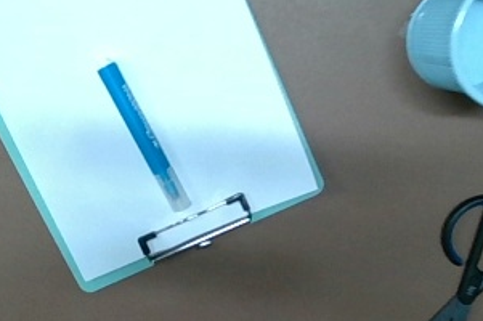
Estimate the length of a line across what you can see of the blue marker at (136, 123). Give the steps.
Real size ≈ 12.8 cm
Edge pixels: (106, 67), (183, 209)
Apparent size = sqrt((183 - 106)^2 + (209 - 67)^2) = 162 px
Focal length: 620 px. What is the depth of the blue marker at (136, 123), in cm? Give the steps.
Depth = focal length * real size / apparent size = 620 * 12.8 / 162 = 49.0 cm
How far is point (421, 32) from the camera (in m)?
0.443
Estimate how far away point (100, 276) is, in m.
0.525
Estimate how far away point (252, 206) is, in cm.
50.6
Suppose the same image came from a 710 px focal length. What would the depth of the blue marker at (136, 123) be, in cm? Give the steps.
Depth = focal length * real size / apparent size = 710 * 12.8 / 162 = 56.1 cm
